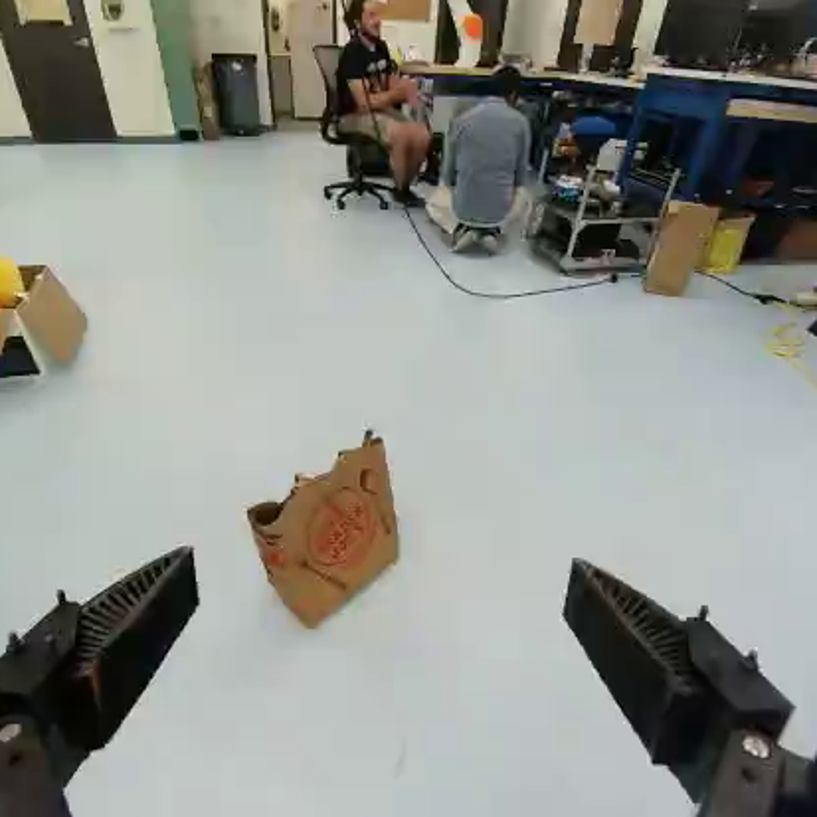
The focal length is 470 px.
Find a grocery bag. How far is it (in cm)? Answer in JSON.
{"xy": [331, 539], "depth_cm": 101.5}
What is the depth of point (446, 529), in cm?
127.3
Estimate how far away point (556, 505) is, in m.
1.352
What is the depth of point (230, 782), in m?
0.825
